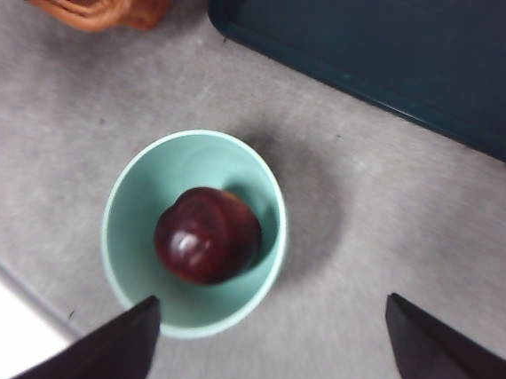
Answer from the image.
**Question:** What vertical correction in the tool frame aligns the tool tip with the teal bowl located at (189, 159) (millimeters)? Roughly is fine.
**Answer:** For the arm to point straight at the teal bowl, its up/down shift in the gripper's own frame is 8 millimeters up.

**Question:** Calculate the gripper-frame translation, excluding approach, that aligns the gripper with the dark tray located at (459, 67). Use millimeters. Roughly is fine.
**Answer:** To line the gripper up with the dark tray, it should move 114 millimeters to the right and 66 millimeters up.

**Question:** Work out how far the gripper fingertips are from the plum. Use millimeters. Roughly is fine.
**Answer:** The gap from the gripper tips to the plum is around 111 millimeters.

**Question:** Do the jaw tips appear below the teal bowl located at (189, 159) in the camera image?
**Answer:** Yes.

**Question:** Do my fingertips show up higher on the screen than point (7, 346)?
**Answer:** Yes.

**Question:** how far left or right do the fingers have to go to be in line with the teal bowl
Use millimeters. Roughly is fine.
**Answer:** Measured sideways from the fingers, the position of the teal bowl is 56 millimeters to the left.

